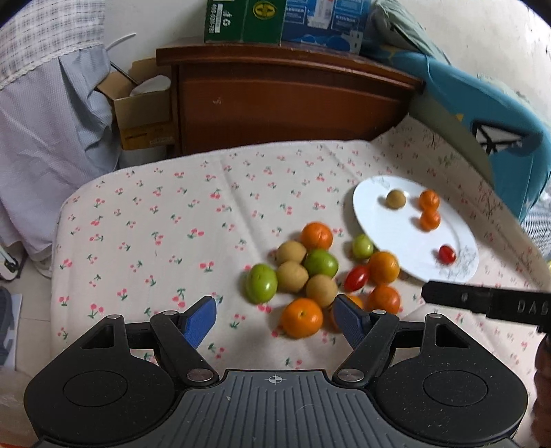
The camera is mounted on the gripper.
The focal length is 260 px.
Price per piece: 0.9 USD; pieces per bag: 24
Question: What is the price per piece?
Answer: The price per piece is 0.9 USD.

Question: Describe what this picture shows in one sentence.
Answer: A black gripper reaches over a patterned tablecloth where small round orange, green, tan and red items are scattered, with a few more on a white plate.

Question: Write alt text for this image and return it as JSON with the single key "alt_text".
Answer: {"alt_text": "Black gripper above small colourful round items and a white plate on a patterned tablecloth"}

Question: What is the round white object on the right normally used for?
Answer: It is normally used for holding or serving food.

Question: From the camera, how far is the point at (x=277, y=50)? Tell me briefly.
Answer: The point at (x=277, y=50) sits about 311 millimeters away.

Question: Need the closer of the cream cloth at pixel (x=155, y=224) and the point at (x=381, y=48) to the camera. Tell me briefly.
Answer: The cream cloth at pixel (x=155, y=224), I think.

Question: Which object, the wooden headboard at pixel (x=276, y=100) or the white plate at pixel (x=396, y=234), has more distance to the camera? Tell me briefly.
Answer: I'd go with the wooden headboard.

